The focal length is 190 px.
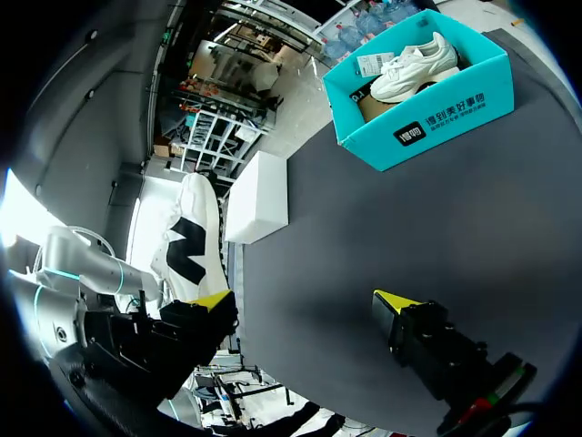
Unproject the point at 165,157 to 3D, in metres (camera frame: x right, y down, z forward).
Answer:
(-3.619, -1.724, 3.801)

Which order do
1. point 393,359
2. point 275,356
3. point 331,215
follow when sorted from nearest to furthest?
point 393,359 → point 331,215 → point 275,356

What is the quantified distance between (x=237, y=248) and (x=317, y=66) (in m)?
3.031

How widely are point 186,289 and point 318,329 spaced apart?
16.80 inches

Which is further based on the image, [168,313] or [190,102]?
[190,102]

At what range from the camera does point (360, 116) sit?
0.469 meters

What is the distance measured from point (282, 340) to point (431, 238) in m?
0.630

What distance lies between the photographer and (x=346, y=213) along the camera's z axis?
50.7cm

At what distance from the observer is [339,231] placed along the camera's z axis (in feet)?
1.697

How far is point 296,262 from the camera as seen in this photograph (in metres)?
0.650

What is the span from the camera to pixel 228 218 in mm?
933

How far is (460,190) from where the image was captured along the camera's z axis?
10.76 inches

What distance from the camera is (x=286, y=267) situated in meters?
0.691

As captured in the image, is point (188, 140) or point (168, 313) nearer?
point (168, 313)

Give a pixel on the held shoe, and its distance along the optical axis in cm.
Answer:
[196,238], 24.2 cm

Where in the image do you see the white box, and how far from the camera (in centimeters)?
(260,195), 68.0 centimeters

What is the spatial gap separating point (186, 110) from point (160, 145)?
1646mm

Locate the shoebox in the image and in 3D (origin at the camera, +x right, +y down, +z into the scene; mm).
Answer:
(426, 118), at (218, -188, 251)

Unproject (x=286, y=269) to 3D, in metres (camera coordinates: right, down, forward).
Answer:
(-0.066, 0.169, 0.688)

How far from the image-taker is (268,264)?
804mm
